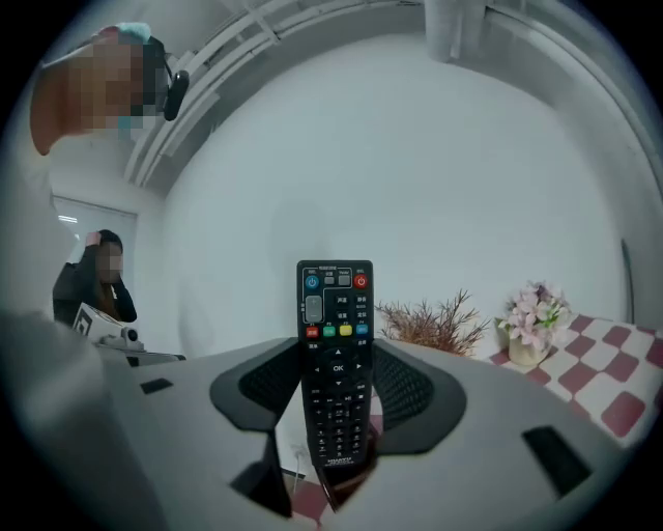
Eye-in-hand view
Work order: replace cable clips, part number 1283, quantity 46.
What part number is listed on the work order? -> Part number 1283
whether the black remote control at (334, 364) is farther from the viewer than the point at (455, 286)
Write 1 for yes and 0 for no. -> 0
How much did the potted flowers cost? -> I can't tell the price of the flowers from the photo.
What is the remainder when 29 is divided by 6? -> The remainder is 5, since 6 times 4 is 24.
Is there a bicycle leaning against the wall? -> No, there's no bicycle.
What is the distance between the black remote control at (334, 364) and the point at (421, 230), measured point to point? Reply in plain English. -> Straight line: 0.417 m.
camera to the point at (309, 247) distance pls
Reply in plain English. -> About 0.507 m.
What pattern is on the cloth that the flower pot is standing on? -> Checkered
How far into the scene is the point at (345, 407), counting from the camera? Reply in plain English. -> Roughly 0.087 m from the viewpoint.
